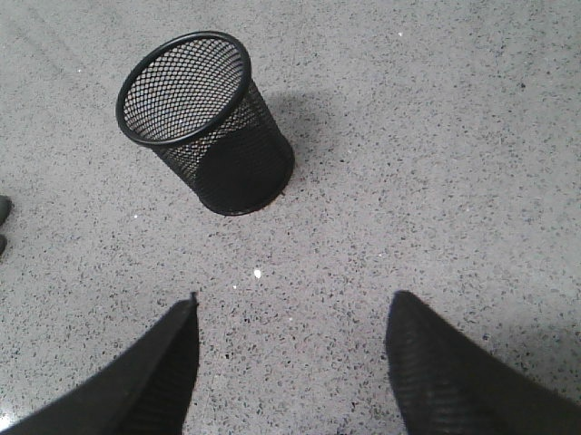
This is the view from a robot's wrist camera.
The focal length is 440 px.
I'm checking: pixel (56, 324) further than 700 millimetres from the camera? No
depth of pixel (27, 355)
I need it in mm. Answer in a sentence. The camera sees pixel (27, 355) at a depth of 327 millimetres.
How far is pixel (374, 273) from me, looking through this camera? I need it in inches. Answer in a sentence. From where the picture was taken, pixel (374, 273) is about 10.9 inches away.
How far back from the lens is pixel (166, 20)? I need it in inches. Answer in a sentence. Along the camera's viewing axis, pixel (166, 20) is 19.0 inches out.
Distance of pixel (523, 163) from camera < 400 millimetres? Yes
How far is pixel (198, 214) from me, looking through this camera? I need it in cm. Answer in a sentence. The camera is separated from pixel (198, 214) by 34.2 centimetres.
